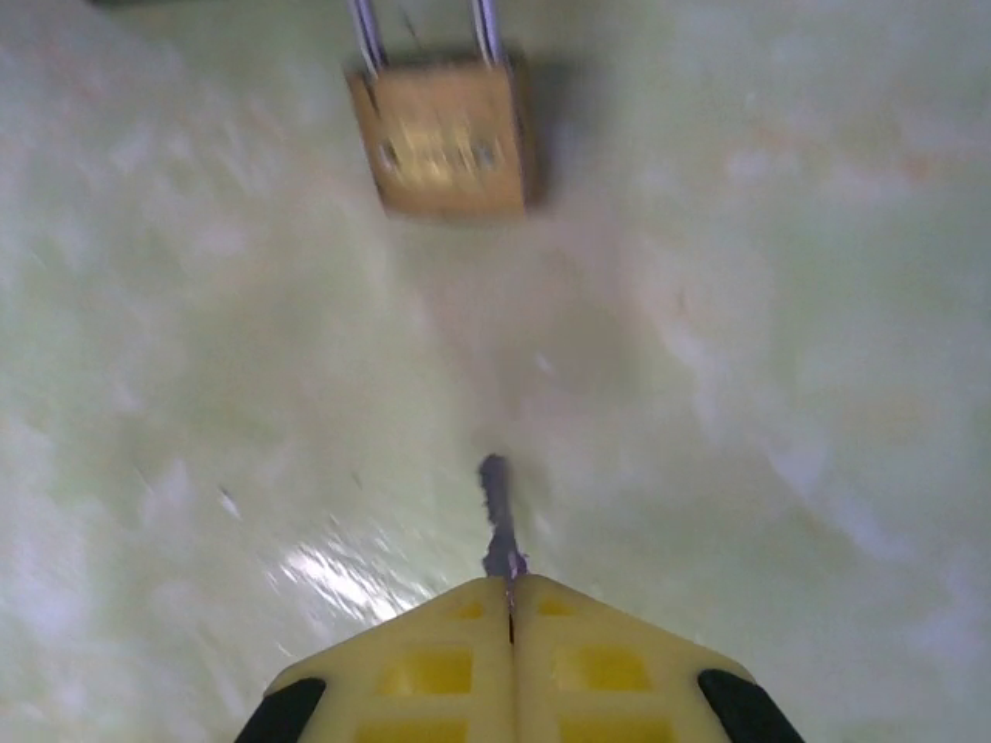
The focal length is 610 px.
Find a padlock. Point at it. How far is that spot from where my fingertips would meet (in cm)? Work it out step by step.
Where the fingertips would meet: pixel (511, 608), depth ≈ 9.3 cm
Padlock: pixel (445, 119), depth ≈ 9.7 cm
Ahead = object depth - fingertip depth = 9.7 - 9.3 = 0.4 cm
Right of the fingertips ≈ -1.1 cm
Down from the fingertips ≈ -7.7 cm
Straight-line distance = √(ahead² + right² + down²) = √(0.4² + (-1.1)² + (-7.7)²) = 7.8 cm
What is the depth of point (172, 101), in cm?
14.5
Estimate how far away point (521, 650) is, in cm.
6.9
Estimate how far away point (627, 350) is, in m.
0.105
